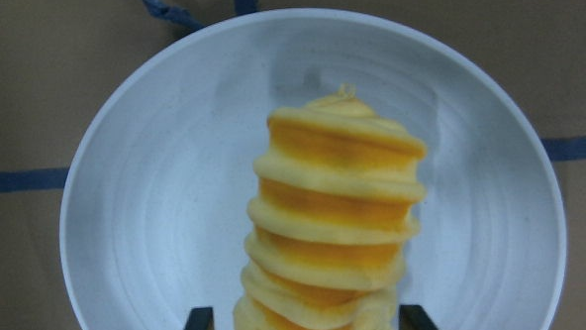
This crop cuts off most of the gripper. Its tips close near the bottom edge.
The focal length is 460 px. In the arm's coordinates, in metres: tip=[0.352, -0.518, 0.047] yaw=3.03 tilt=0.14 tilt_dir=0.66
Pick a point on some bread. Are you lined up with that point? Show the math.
Bread: at (329, 242)
Going straight down, the gripper lands at: (305, 327)
Gap right in the image ~ 0.008 m
Gap up in the image ~ 0.032 m
Image right, in the arm's axes = (cos(yaw), sin(yaw)) = (cos(3.03), sin(3.03)) = (-0.994, 0.111)
Image up, in the arm's axes = (-sin(yaw), cos(yaw)) = (-0.111, -0.994)
Move = gap right * image right + gap up * image up = 0.008 * (-0.994, 0.111) + 0.032 * (-0.111, -0.994) = (-0.012, -0.031) m
New position = tip + move = (0.352, -0.518) + (-0.012, -0.031) = (0.340, -0.549) m
Length of the move = sqrt((-0.012)**2 + (-0.031)**2) = 0.033 m
Lined up (within 0.02 m)? 0.033 >= 0.02, so no
